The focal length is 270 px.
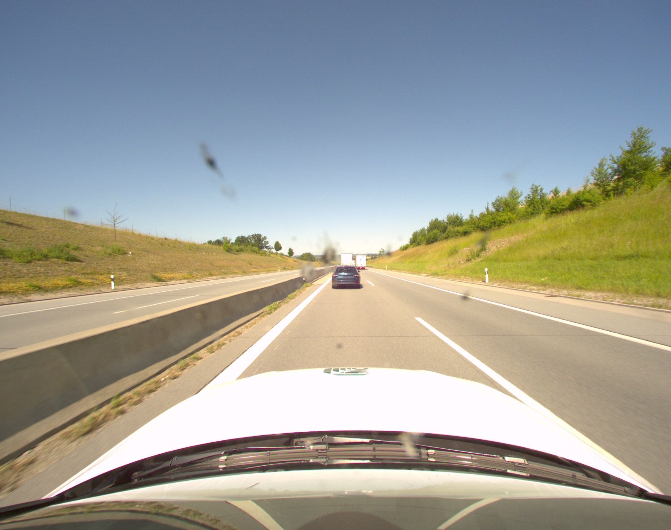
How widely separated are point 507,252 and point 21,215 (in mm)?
47335

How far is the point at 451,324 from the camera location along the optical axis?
265 inches

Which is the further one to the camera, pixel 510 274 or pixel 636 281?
pixel 510 274

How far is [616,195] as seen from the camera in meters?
23.6

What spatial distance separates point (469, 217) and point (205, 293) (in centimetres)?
4811

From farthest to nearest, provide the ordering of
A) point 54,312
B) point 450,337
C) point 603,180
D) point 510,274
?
point 603,180
point 510,274
point 54,312
point 450,337

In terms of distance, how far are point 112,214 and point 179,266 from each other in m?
8.78

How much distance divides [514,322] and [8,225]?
3765 cm

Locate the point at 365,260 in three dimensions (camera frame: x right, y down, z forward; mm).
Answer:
(8198, -1108, 74213)

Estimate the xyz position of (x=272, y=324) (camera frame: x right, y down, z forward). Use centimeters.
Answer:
(-161, 150, 706)

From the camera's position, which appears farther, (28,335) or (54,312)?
(54,312)

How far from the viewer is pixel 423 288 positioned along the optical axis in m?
16.7

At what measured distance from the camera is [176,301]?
1339cm

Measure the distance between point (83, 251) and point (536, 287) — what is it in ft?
120

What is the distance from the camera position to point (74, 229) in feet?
103

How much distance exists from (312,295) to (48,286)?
17.3 metres

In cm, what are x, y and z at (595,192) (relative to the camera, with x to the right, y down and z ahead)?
(2524, -693, 2603)

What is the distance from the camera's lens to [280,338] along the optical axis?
19.3 ft

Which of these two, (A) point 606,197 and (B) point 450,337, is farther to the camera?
(A) point 606,197

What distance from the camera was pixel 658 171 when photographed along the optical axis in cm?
2383

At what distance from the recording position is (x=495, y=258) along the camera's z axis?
82.4 ft

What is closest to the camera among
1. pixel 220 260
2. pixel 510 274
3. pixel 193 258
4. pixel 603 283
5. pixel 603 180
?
pixel 603 283

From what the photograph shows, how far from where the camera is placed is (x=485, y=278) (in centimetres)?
2156
